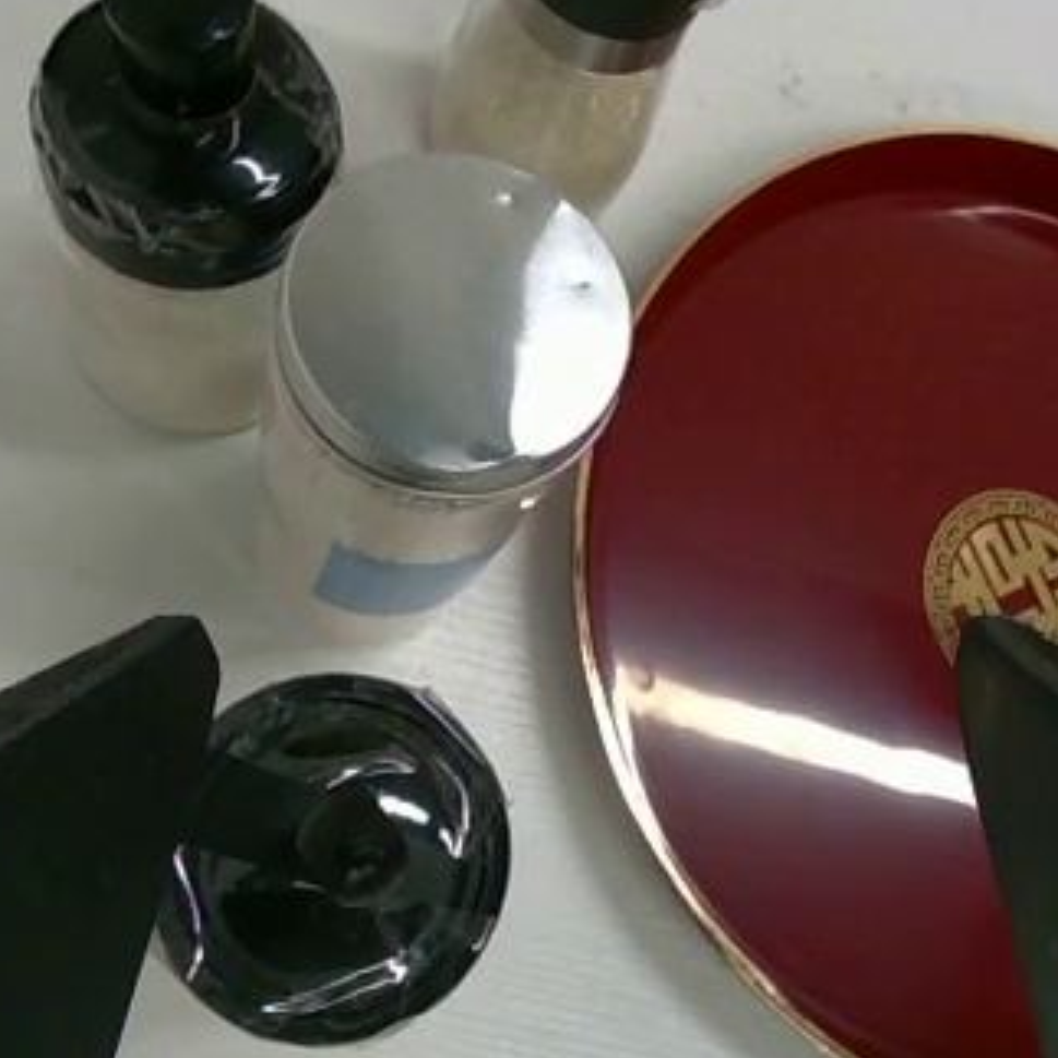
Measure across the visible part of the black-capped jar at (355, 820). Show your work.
True size ≈ 6.1 cm
Opposite edges: (287, 1039), (398, 686)
Size in the image = √((398 - 287)² + (1039 - 686)²) = 370 px
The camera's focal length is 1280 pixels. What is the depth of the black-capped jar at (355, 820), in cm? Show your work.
Depth = focal length · true size / size in the image = 1280 · 6.1 / 370 = 21.1 cm
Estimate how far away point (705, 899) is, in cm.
32.6
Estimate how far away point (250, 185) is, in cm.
24.6
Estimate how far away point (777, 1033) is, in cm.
34.1
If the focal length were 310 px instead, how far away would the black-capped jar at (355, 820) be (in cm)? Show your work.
Depth = focal length · true size / size in the image = 310 · 6.1 / 370 = 5.1 cm
